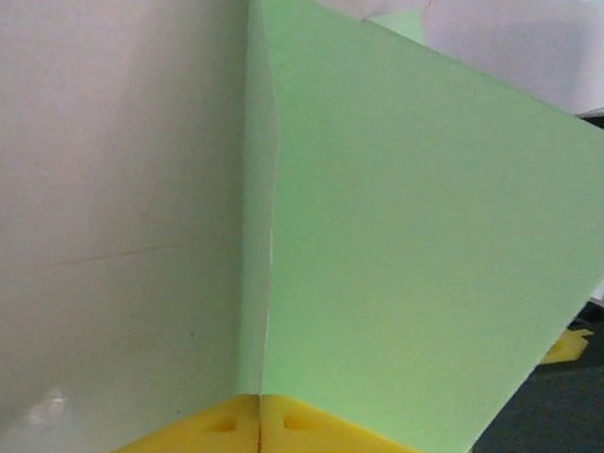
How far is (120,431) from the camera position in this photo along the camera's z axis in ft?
0.340

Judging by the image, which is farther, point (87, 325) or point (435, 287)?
point (435, 287)

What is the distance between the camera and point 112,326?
97mm

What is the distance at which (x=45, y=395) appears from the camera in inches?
3.51

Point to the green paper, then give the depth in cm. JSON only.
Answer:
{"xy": [415, 253], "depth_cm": 11.4}

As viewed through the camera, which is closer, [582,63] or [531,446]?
[531,446]

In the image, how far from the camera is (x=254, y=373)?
0.123m

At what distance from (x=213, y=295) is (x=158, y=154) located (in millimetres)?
34

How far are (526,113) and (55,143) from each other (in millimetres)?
90

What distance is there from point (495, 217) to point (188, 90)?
0.067 metres

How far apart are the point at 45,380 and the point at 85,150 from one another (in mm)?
40

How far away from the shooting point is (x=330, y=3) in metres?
0.125

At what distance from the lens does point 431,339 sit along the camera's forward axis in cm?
11.7

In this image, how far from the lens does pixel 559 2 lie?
239mm

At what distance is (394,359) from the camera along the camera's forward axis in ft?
0.385

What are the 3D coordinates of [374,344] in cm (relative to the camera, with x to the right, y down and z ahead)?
(1.5, 2.5, 11.7)

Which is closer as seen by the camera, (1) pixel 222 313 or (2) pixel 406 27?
(1) pixel 222 313

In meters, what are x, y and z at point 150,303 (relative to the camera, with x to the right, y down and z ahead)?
(-0.030, 0.015, 0.103)
